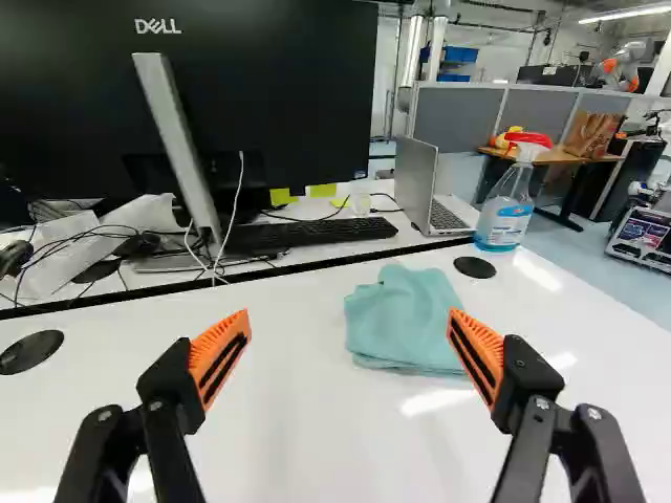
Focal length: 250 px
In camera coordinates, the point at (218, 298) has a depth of 48 centimeters.
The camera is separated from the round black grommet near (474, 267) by 57 centimeters.
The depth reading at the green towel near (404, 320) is 39 centimeters.
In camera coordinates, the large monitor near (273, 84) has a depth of 50 centimeters.
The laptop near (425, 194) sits 65 centimeters from the camera.
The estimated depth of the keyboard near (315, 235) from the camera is 64 centimeters.
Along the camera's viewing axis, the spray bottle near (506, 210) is 57 centimeters out.
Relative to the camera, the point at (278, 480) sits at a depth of 25 centimeters.
